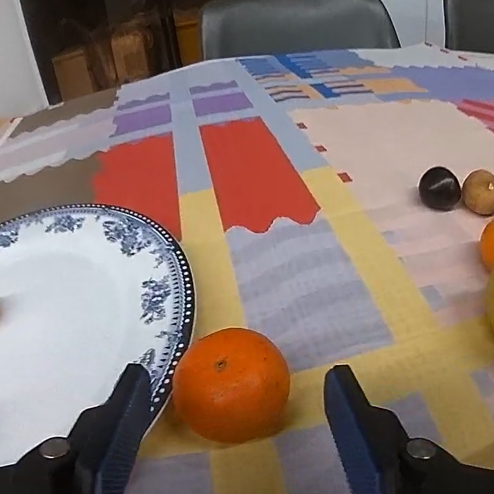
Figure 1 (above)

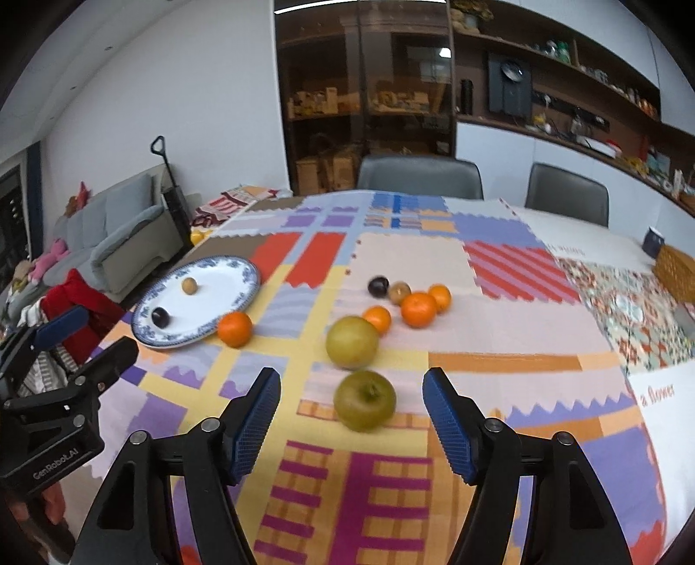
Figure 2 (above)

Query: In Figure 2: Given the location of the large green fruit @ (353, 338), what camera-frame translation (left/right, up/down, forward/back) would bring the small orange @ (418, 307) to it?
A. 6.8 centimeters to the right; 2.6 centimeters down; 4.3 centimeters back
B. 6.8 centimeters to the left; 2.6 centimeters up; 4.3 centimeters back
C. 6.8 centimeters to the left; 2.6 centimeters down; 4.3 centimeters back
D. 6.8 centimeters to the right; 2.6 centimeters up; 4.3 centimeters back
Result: C.
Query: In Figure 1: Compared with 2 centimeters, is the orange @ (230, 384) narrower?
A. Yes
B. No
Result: B.
